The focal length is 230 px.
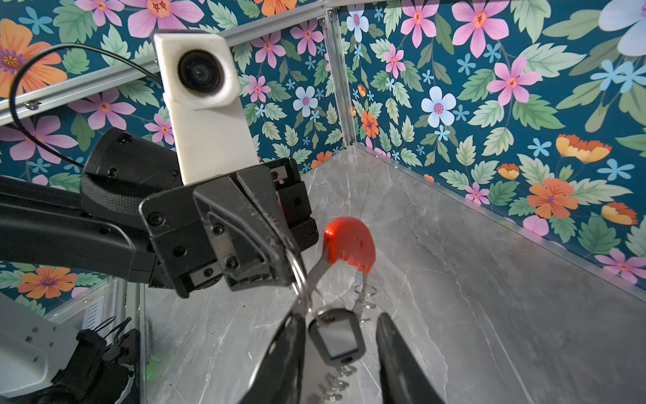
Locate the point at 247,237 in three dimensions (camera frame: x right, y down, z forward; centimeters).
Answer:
(-4.5, 2.0, 11.2)

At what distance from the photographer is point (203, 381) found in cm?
38.9

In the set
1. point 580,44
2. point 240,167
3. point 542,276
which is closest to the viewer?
point 240,167

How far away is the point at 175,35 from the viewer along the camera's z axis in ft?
0.376

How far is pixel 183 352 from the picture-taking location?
428 mm

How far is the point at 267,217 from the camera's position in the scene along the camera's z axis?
0.113 m

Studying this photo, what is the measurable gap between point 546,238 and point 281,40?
76.0cm

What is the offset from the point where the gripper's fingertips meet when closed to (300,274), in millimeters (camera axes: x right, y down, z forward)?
(-15, -18, 4)

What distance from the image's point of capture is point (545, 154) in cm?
39.4

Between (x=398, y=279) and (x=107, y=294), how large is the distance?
0.707 metres

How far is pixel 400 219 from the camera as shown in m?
0.546

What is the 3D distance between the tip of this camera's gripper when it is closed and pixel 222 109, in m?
0.133

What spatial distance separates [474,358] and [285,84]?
723mm

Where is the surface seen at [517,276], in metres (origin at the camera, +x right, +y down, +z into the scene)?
(0.318, 0.137, 0.404)

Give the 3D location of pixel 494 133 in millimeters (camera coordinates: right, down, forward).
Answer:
(307, -115, 449)

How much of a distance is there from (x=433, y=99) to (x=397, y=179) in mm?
212

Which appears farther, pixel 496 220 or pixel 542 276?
pixel 496 220

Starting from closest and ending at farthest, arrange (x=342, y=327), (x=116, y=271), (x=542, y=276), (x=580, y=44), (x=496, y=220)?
(x=342, y=327) → (x=116, y=271) → (x=580, y=44) → (x=542, y=276) → (x=496, y=220)

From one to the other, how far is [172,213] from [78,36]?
1.812 feet

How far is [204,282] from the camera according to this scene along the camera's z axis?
145 millimetres

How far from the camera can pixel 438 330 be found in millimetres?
372

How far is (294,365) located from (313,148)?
2.569 feet

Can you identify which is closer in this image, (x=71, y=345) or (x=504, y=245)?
(x=71, y=345)

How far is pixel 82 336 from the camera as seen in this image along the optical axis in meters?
0.345

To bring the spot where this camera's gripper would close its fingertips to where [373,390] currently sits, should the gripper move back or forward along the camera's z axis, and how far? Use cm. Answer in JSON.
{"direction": "back", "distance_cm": 3.5}

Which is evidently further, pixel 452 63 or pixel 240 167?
pixel 452 63

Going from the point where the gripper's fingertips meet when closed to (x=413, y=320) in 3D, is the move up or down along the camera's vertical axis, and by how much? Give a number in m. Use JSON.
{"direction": "down", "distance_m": 0.151}
